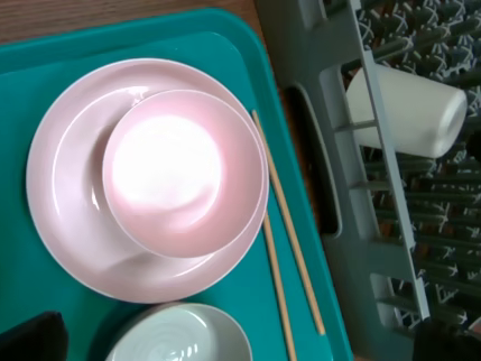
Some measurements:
1. Give the horizontal offset in the image from the fingertips to the pink bowl at 185,179. Measure in meters. A rough figure will do.
Left: 0.05 meters.
2. Is my end effector aligned on the pale pink plate at 132,275 inside 0.05 meters? (yes/no)
No.
3. Please estimate how far the pink bowl at 185,179 lies ahead of the gripper tips along its pointing axis. Measure in meters. A rough figure will do.
0.21 meters.
4. How far ahead of your fingertips is the pale pink plate at 132,275, counting only the way the gripper faces? Measure in meters. A rough figure will do.
0.16 meters.
